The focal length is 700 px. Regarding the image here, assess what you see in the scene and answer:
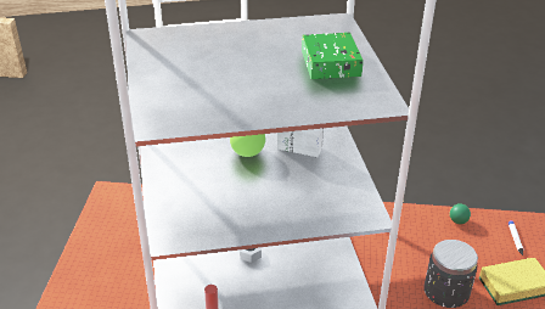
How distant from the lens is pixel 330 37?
41.22 inches

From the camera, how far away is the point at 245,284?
122.7 cm

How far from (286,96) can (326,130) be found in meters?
0.303

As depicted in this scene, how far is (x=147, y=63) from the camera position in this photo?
103.4cm

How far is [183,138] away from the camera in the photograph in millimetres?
886

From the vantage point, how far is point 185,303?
1.189 metres

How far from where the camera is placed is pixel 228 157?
118.8 centimetres

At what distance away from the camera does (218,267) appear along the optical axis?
4.132ft

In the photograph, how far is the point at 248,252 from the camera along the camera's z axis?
4.139ft

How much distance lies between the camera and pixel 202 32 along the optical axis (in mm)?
1116

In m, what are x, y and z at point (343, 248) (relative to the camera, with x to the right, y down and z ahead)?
(0.132, 0.175, 1.301)

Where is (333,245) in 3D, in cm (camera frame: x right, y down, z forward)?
(11.4, 16.9, 130.8)

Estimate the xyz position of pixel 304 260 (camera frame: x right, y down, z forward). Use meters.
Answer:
(0.059, 0.194, 1.274)
